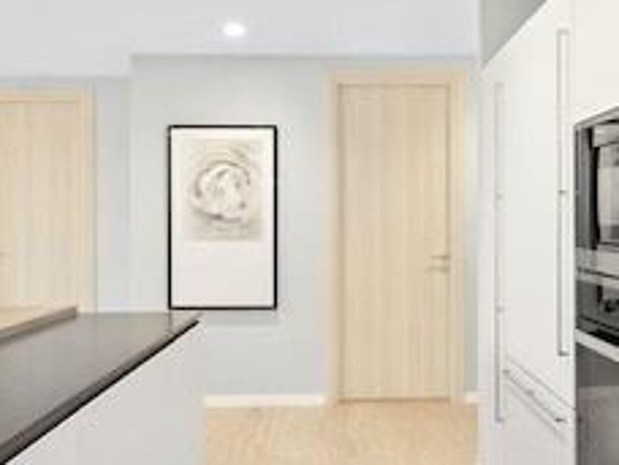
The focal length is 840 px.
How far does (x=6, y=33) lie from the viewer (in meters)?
5.34

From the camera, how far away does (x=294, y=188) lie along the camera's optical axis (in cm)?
579

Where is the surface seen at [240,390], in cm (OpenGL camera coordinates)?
(-45, -108, -579)

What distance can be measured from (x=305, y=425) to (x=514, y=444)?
2.17m

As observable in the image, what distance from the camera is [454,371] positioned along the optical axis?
575 centimetres

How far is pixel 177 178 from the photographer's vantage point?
19.0 feet

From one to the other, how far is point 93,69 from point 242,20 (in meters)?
2.02

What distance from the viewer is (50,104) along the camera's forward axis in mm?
6755

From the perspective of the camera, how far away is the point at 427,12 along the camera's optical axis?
4.49 meters

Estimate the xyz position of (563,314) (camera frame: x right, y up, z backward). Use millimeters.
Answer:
(777, -248, -2489)

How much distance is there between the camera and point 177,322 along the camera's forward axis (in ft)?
12.1

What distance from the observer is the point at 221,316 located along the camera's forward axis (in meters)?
5.82

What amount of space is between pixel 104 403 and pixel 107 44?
372 cm

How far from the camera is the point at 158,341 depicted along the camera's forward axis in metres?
3.11

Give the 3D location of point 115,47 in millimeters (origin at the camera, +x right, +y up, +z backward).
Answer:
(-1264, 1224, -5657)

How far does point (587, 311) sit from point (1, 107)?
564cm

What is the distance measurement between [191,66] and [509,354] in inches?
134

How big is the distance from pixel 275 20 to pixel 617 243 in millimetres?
3144
